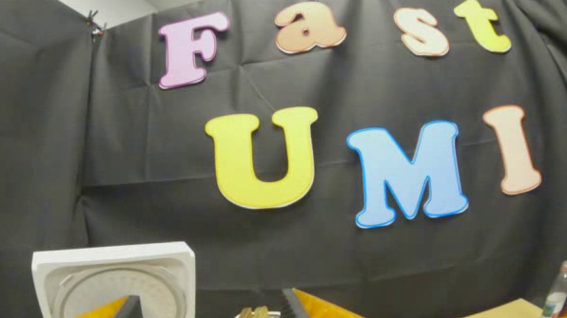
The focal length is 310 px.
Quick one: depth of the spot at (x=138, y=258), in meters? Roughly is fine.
0.38 m
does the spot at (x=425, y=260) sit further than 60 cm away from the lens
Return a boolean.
true
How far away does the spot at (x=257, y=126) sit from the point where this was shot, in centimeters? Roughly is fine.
95 cm
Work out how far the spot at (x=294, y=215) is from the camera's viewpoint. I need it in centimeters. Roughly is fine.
88 cm
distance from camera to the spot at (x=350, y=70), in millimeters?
938 mm
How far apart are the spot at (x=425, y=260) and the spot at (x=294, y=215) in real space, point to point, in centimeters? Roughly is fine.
43 cm
